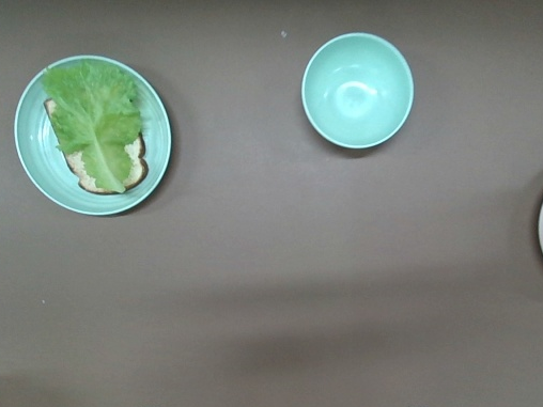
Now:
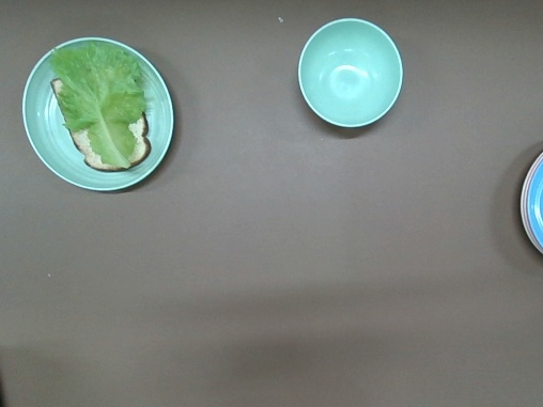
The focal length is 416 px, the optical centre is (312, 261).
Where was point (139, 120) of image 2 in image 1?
[135, 141]
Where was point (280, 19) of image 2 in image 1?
[283, 34]
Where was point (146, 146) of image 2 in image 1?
[143, 168]
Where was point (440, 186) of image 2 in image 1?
[453, 208]
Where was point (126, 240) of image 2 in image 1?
[123, 266]
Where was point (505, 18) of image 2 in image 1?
[522, 30]
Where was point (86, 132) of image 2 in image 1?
[80, 155]
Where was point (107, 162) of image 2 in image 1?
[101, 187]
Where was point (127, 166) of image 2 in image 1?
[122, 190]
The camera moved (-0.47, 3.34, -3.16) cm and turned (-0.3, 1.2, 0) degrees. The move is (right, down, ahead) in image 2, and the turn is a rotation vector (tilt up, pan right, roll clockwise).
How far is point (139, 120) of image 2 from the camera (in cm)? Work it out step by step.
Match in image 1: (135, 141)
Lens distortion: small
With the camera's turn undone = (135, 141) rotated by (0.3, -1.2, 0) degrees = (124, 138)
Disparity in y = 138 - 120 = 18 px
Pixels from centre = 138 - 261 = -123 px
Depth = (focal length * move down - pixels from centre * move ahead) / disparity = (416 * 3.34 - (-123) * (-3.16)) / 18 = (1389.44 - 388.68) / 18 = 1000.76 / 18 = 55.6 cm
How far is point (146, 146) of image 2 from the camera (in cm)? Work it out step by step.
Match in image 1: (143, 168)
Lens distortion: small
With the camera's turn undone = (143, 168) rotated by (0.3, -1.2, 0) degrees = (133, 165)
Disparity in y = 165 - 146 = 19 px
Pixels from centre = 165 - 261 = -96 px
Depth = (focal length * move down - pixels from centre * move ahead) / disparity = (416 * 3.34 - (-96) * (-3.16)) / 19 = (1389.44 - 303.36) / 19 = 1086.08 / 19 = 57.2 cm
